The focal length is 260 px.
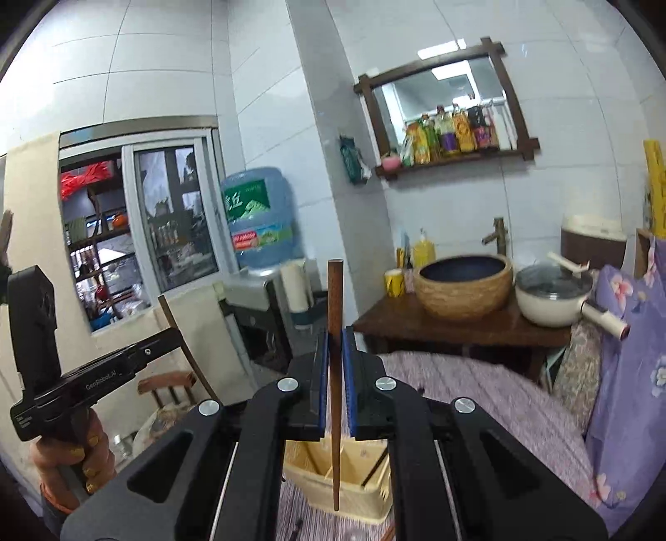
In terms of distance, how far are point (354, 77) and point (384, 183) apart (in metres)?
0.618

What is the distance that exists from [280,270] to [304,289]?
0.103m

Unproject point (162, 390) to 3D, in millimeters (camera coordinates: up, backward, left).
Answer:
(-465, -741, 658)

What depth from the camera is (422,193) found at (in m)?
1.093

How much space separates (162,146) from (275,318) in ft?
2.954

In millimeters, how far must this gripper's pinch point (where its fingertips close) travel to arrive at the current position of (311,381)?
49

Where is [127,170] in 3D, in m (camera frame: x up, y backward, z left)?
(0.397, -0.726, 0.835)

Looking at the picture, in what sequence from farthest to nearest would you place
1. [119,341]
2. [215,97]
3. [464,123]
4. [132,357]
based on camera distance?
[215,97], [464,123], [119,341], [132,357]

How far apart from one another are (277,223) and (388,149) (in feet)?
2.082

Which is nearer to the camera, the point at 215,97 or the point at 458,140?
the point at 458,140

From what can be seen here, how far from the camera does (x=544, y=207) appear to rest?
0.764 metres

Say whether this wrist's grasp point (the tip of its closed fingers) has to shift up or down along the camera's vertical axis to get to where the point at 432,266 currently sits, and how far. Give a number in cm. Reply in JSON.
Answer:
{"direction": "up", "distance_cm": 4.8}

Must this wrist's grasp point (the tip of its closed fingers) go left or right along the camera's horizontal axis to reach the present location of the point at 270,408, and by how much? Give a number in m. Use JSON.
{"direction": "left", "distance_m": 0.020}

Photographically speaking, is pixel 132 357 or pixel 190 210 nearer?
pixel 132 357

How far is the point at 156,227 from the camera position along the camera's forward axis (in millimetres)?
904

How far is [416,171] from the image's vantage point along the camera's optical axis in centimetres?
107.6

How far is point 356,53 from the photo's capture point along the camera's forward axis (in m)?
1.003

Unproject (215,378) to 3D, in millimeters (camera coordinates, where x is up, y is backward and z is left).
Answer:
(-496, -997, 536)

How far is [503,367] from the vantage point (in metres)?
0.487

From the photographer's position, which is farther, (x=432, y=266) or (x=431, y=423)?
(x=432, y=266)

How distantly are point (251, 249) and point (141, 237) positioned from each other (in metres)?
0.475

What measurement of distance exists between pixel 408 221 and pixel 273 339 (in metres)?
0.808

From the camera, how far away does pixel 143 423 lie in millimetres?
639

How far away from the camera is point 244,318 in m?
1.012

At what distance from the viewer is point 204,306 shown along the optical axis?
100.0 cm

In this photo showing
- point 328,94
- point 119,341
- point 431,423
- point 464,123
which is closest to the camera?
point 431,423

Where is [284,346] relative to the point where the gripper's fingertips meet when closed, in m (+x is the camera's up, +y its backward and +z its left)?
(-0.254, -0.797, 0.185)
